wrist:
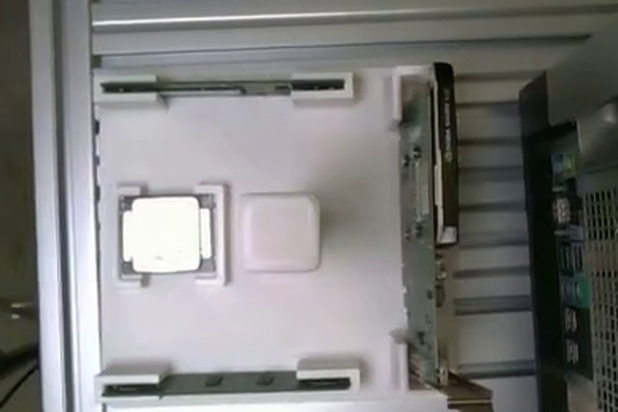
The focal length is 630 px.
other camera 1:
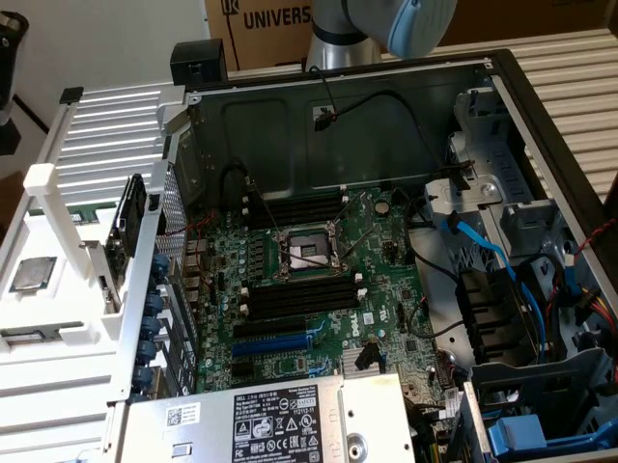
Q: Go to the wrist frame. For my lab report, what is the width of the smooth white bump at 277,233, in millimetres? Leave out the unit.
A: 29
